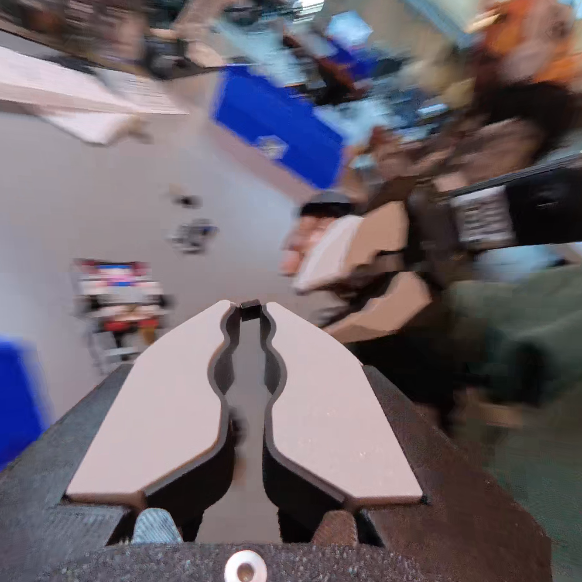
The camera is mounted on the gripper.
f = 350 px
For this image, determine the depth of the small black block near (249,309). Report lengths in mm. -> 142 mm
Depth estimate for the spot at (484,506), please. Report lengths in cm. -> 6.2 cm
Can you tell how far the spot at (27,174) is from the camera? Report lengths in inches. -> 11.9 in
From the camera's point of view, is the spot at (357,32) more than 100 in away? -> yep
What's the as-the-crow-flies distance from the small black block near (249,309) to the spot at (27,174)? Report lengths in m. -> 0.292 m
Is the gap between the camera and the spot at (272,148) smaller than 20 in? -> nope
